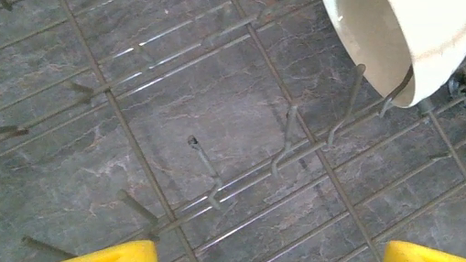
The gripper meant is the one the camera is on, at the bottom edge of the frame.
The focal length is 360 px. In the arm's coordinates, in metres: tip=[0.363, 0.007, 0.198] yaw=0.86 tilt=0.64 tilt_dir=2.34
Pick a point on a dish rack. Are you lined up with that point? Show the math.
Dish rack: pixel (1, 139)
Spot straight below the gripper: (254, 214)
Error right in the picture: about -0.189 m
Error up in the picture: about 0.055 m
Picture right, in the arm's axes = (cos(yaw), sin(yaw)) = (cos(0.86), sin(0.86)) = (0.652, 0.758)
Picture up, in the arm's axes = (-sin(yaw), cos(yaw)) = (-0.758, 0.652)
Move = error right * picture right + error up * picture up = -0.189 * (0.652, 0.758) + 0.055 * (-0.758, 0.652) = (-0.165, -0.107) m
Target = tip + move = (0.363, 0.007) + (-0.165, -0.107) = (0.198, -0.100) m
Distance to move = sqrt((-0.165)^2 + (-0.107)^2) = 0.197 m
Lined up (within 0.02 m)? 0.197 >= 0.02, so no
